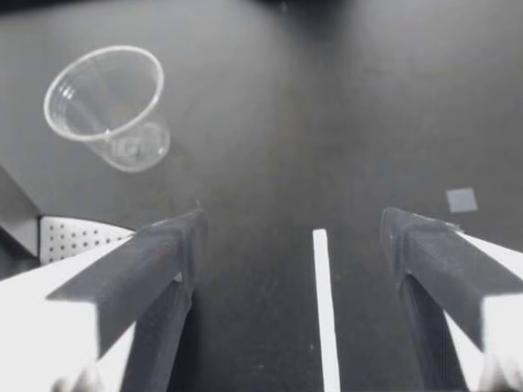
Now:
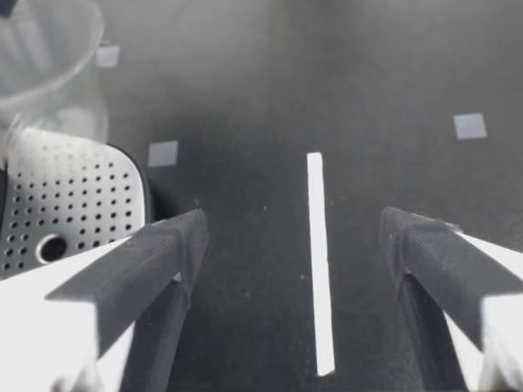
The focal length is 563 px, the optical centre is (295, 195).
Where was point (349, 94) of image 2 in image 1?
[349, 174]
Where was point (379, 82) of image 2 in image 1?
[377, 162]
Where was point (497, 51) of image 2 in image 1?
[483, 130]
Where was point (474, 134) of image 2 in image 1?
[465, 207]
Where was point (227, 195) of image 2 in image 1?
[240, 271]
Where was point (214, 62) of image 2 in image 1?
[225, 149]
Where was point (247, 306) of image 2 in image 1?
[261, 378]
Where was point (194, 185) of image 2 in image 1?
[209, 263]
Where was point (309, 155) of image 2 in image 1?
[314, 232]
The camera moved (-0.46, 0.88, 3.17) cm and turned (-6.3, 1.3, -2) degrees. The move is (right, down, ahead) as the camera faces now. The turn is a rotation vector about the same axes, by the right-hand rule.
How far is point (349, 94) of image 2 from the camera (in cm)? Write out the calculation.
Same point in image 1: (349, 174)
Lens distortion: small
Without the rotation = (349, 174) rotated by (6.3, -1.3, 2) degrees = (338, 113)
Shift in y = 113 − 94 = 19 px
Pixels from centre = 113 − 195 = -82 px
Depth = (focal length × move down − pixels from centre × move ahead) ÷ shift = (563 × 0.88 − (-82) × 3.17) ÷ 19 = (495.44 − (-259.94)) ÷ 19 = 755.38 ÷ 19 = 39.8 cm
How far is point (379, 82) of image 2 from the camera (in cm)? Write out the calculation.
Same point in image 1: (377, 162)
Lens distortion: small
Without the rotation = (377, 162) rotated by (6.3, -1.3, 2) degrees = (367, 102)
Shift in y = 102 − 82 = 20 px
Pixels from centre = 102 − 195 = -93 px
Depth = (focal length × move down − pixels from centre × move ahead) ÷ shift = (563 × 0.88 − (-93) × 3.17) ÷ 20 = (495.44 − (-294.81)) ÷ 20 = 790.25 ÷ 20 = 39.5 cm
